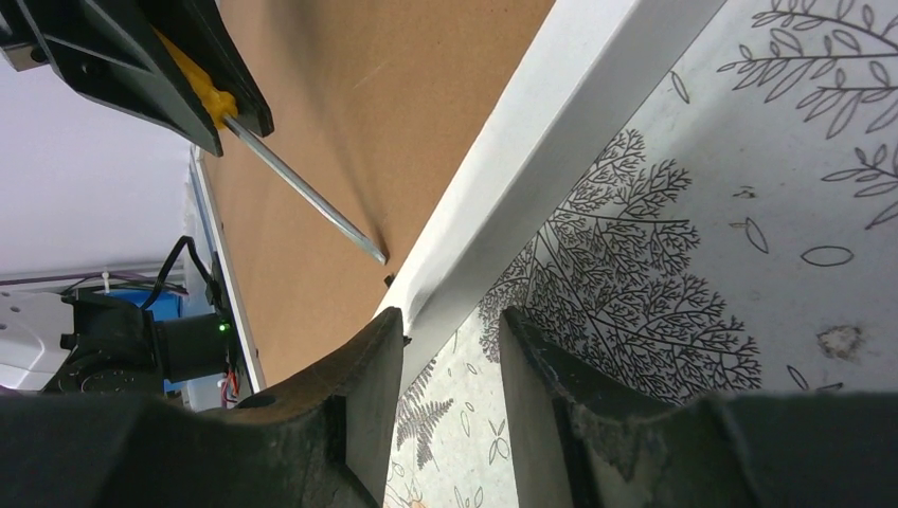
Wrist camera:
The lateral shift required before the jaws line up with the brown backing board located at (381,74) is 2.5 cm to the left.
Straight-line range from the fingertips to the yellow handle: 12.8 cm.
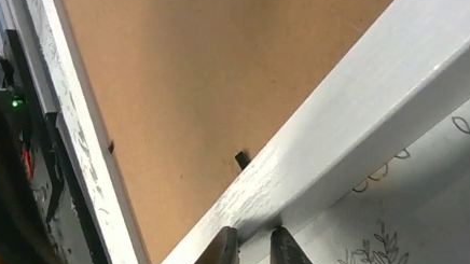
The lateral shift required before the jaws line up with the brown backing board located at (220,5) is 1.2 cm to the left.
